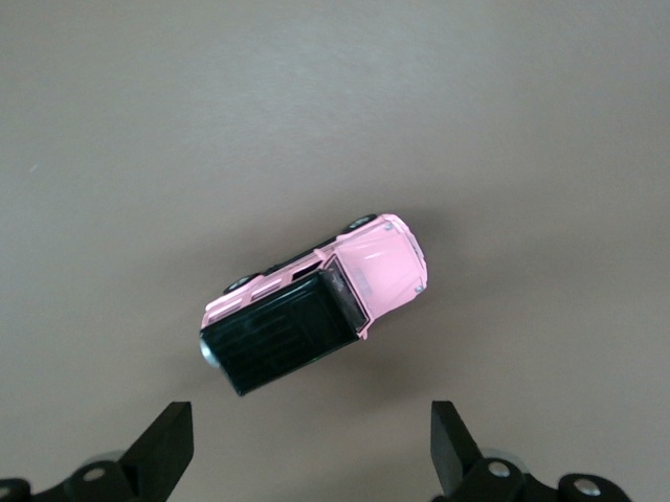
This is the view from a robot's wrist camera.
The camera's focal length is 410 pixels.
| estimated depth of the toy at (285, 316) (meters) | 0.198 |
| sideways alignment to the toy at (285, 316) (meters) | left by 0.016 |
